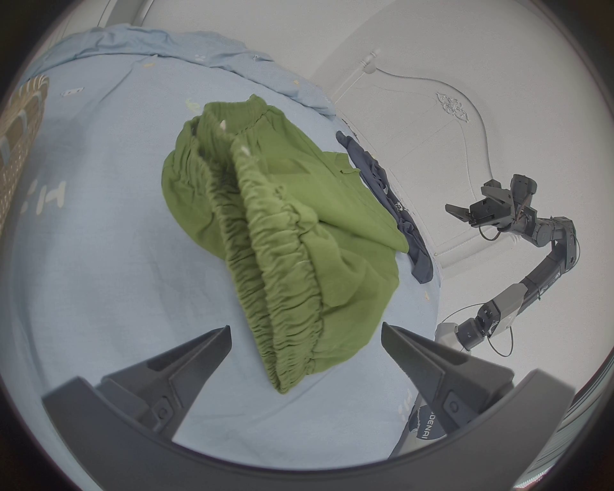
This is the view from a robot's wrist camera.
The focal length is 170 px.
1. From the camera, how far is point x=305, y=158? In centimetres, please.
It's about 23 cm away.
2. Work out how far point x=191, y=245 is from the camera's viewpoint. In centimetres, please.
It's roughly 11 cm from the lens.
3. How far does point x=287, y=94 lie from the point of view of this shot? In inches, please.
Its depth is about 19 in.
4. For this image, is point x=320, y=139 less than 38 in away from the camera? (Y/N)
Y
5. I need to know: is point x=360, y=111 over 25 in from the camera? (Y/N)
Y
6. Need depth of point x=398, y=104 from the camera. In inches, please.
27 in, roughly.
